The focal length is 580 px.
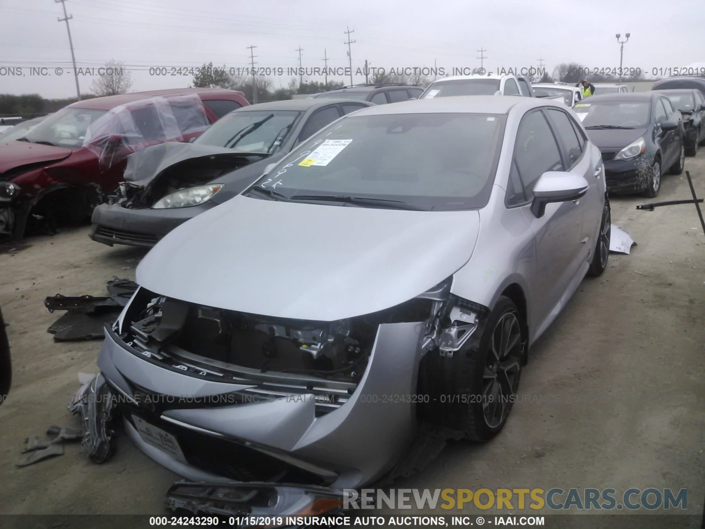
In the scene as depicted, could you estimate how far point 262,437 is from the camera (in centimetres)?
208

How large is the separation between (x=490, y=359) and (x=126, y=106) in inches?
276

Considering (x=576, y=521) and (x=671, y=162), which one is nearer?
(x=576, y=521)

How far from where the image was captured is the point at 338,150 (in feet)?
12.0

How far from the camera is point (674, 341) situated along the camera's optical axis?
3865 mm

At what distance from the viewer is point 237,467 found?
88.2 inches

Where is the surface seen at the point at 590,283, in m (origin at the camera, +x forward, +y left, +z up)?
(5.01, -2.05, -0.17)

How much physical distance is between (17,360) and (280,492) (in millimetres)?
2675

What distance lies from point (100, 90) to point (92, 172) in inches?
1476

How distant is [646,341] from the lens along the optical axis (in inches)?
153

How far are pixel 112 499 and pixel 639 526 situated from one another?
222 centimetres

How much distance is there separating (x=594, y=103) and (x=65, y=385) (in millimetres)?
9058

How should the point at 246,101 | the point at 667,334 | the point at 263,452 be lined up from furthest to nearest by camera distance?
1. the point at 246,101
2. the point at 667,334
3. the point at 263,452

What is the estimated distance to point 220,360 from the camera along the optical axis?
97.4 inches

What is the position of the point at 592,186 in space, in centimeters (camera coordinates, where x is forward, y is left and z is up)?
(429, -177, 58)

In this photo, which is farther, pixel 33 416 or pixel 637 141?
pixel 637 141

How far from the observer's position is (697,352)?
12.1ft

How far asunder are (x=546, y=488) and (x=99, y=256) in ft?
17.7

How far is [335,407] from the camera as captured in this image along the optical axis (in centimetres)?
215

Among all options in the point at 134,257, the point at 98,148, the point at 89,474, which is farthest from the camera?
the point at 98,148

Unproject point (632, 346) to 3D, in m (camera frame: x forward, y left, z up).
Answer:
(3.82, -1.84, -0.54)

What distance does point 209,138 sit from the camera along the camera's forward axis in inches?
262

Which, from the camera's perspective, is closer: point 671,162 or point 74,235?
point 74,235
